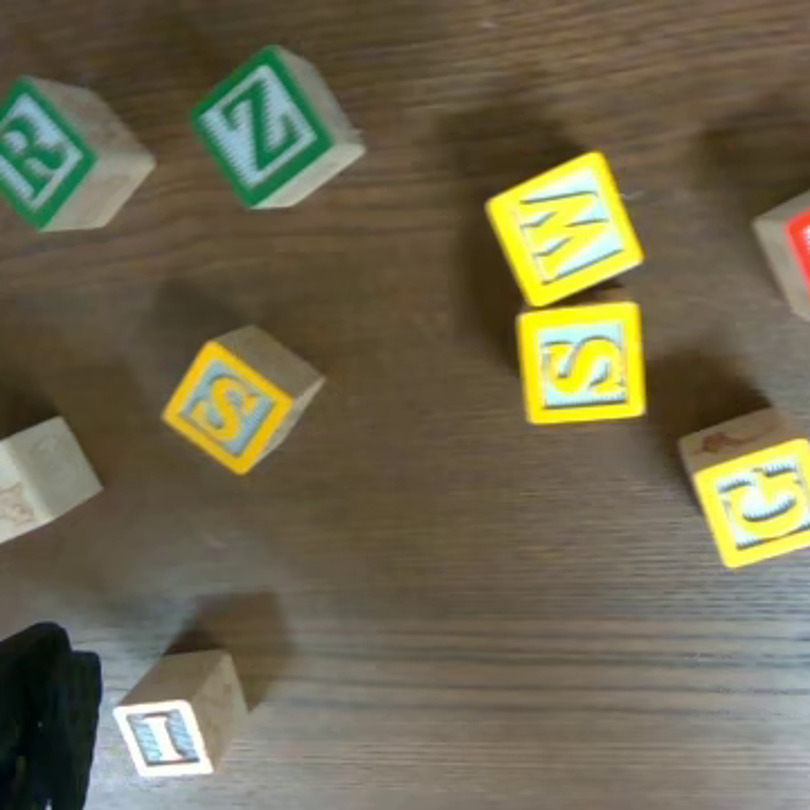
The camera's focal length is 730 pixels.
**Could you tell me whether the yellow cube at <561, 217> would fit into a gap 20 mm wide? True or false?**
False

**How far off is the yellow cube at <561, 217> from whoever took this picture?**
Roughly 183 mm from the viewpoint.

